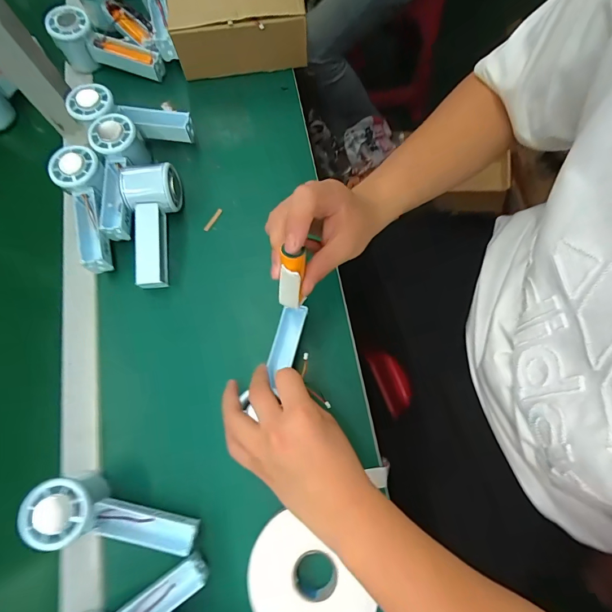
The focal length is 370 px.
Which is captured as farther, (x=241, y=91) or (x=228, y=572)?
(x=241, y=91)

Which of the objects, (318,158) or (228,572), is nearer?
(228,572)

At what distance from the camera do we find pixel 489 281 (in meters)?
0.456

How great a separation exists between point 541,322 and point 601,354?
6.9 centimetres

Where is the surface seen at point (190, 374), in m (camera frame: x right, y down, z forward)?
(-0.142, 0.084, 0.450)

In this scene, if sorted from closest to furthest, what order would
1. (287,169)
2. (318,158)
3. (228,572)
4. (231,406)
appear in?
(231,406) < (228,572) < (287,169) < (318,158)

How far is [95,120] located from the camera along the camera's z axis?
17.84 inches

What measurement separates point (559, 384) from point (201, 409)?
1.228 feet

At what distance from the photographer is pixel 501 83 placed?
36.2 cm

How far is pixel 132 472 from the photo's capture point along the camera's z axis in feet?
1.340

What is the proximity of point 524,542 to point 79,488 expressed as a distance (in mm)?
619

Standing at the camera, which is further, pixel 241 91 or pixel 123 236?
pixel 241 91

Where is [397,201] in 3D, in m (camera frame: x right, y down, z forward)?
(0.098, -0.111, 0.391)

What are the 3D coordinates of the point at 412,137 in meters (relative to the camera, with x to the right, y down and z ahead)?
(0.125, -0.197, 0.428)

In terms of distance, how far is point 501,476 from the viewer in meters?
0.633

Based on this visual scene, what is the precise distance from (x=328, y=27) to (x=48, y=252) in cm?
84.6

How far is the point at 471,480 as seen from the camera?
0.641m

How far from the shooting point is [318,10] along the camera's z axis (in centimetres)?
94.5

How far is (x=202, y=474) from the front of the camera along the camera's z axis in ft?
1.383

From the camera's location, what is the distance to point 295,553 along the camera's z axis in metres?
0.354

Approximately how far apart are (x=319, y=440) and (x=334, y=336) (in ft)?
0.576

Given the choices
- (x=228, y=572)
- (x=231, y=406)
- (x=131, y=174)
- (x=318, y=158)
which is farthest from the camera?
(x=318, y=158)

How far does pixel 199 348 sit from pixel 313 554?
0.253 metres
